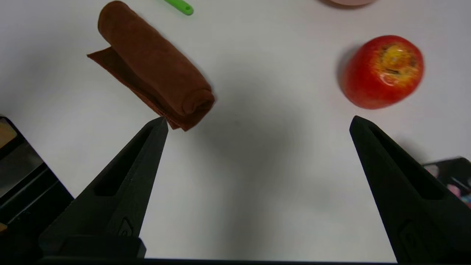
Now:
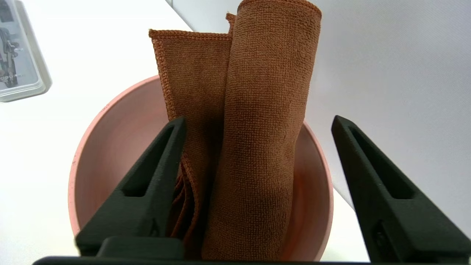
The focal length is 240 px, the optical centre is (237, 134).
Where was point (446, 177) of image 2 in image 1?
out of view
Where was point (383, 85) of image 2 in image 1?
out of view
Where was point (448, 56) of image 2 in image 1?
out of view
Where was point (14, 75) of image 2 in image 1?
out of view
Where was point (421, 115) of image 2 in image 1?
out of view
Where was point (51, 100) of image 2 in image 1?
out of view
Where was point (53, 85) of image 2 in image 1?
out of view
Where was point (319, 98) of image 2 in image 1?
out of view
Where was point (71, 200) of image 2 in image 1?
out of view
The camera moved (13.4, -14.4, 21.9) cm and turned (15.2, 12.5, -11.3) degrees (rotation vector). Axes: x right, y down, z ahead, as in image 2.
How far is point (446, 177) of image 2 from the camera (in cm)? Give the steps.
Match in image 1: out of view, so can't triangulate
Estimated depth ≈ 16.4 cm
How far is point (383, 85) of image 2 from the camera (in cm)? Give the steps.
Match in image 1: out of view, so can't triangulate
Estimated depth ≈ 16.7 cm
